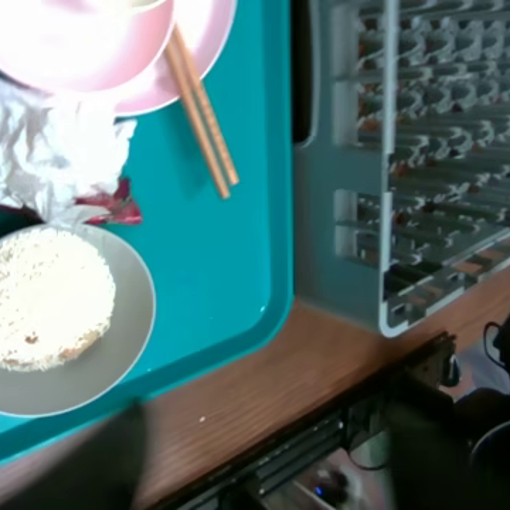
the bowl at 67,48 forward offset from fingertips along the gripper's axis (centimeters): 22
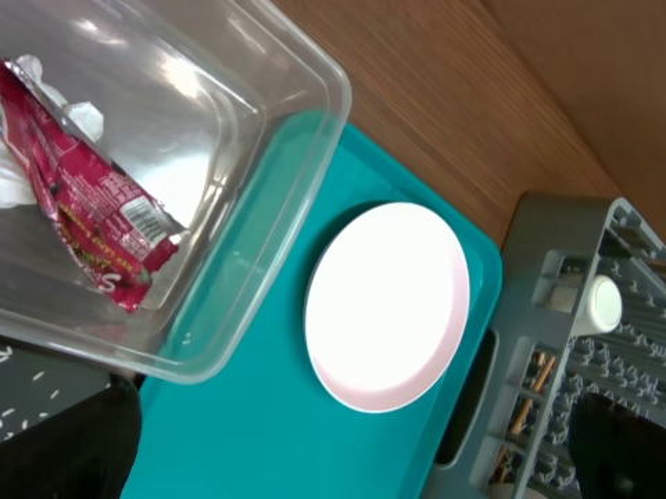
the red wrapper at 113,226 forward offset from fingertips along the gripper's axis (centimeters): 17
